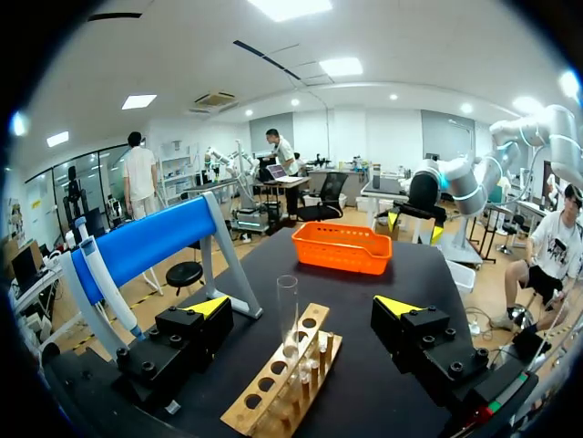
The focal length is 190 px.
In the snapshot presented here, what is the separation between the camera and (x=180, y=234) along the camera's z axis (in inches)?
10.48

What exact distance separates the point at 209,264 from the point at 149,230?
0.202m

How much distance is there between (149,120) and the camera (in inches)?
116.60

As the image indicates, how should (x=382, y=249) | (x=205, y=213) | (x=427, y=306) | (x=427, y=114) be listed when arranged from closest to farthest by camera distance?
(x=205, y=213), (x=427, y=306), (x=382, y=249), (x=427, y=114)

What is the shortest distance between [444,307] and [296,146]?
5757mm

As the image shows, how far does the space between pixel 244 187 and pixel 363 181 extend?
7.882ft

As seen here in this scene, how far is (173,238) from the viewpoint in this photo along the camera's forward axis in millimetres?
254

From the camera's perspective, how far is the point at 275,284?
0.505 m

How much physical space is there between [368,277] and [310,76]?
3.576 metres

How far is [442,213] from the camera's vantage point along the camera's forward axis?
350 millimetres

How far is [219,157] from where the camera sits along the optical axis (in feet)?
8.101

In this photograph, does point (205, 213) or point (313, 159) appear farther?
point (313, 159)

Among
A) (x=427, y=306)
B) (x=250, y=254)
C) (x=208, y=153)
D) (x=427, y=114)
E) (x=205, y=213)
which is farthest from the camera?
(x=427, y=114)

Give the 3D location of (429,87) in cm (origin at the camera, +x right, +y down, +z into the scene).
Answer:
(237.4, -259.4, 222.3)

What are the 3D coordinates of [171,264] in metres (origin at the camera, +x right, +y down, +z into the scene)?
(-1.645, 0.458, 2.053)

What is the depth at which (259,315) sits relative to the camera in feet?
1.275

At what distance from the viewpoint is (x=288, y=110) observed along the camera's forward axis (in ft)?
15.899

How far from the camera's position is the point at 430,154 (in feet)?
13.140

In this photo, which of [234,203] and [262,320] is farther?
[234,203]

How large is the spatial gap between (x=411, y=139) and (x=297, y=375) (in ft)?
17.908

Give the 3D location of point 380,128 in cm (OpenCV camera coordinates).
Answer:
(210.0, -262.7, 428.5)

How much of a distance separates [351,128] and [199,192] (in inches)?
155.58

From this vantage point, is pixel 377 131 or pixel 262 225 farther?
pixel 377 131
